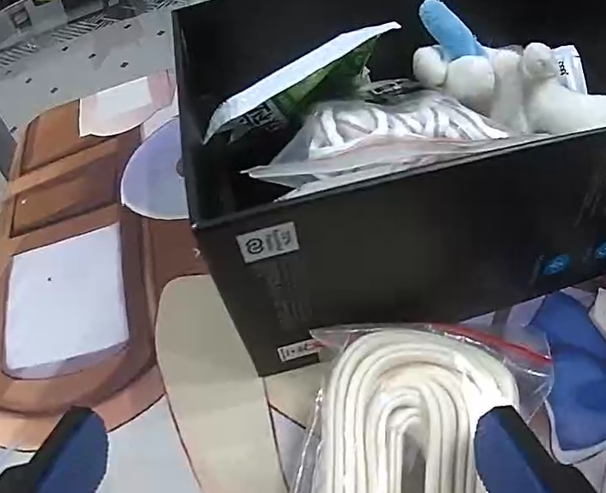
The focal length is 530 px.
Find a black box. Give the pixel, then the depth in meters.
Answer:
(465, 222), 0.126 meters

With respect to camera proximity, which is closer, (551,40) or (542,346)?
(542,346)

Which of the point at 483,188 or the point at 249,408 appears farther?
the point at 249,408

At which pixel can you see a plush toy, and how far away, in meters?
(516, 89), 0.156 meters

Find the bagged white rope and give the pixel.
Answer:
[406, 469]

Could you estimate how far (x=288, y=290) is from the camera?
5.08 inches

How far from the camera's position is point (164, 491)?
14.3 centimetres

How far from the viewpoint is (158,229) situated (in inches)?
8.27

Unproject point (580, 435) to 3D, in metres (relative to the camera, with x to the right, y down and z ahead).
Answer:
(0.085, 0.057, 0.136)

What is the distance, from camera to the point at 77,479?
0.300 ft

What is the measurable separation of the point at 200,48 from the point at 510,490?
0.585 feet

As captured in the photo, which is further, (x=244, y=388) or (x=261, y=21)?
(x=261, y=21)

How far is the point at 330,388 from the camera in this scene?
135 millimetres

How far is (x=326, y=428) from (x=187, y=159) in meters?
0.076

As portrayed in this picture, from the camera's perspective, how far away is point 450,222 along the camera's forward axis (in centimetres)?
12.4

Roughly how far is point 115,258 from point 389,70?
5.57 inches

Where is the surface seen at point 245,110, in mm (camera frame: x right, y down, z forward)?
(-17, -41, 155)

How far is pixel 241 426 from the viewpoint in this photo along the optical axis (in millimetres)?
154

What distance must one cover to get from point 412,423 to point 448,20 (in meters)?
0.129

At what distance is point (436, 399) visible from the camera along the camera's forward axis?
0.131 metres
